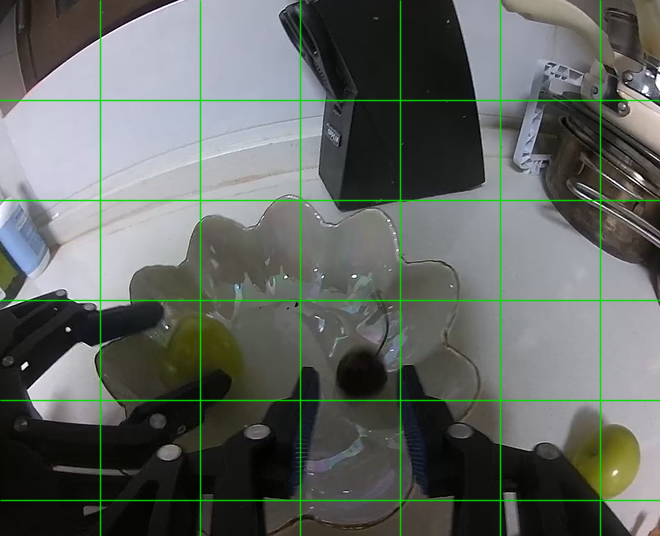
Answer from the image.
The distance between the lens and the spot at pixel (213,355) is 5.7 inches.
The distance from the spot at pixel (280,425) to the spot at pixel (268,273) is 5.4 inches.
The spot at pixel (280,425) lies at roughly 3.1 inches from the camera.
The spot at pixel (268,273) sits 8.1 inches from the camera.
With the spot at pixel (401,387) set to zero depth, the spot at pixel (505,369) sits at 2.6 inches.
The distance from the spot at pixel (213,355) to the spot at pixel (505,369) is 7.1 inches.
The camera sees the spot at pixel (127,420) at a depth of 3.3 inches.
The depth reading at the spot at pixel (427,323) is 5.6 inches.
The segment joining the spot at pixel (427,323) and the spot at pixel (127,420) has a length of 5.7 inches.
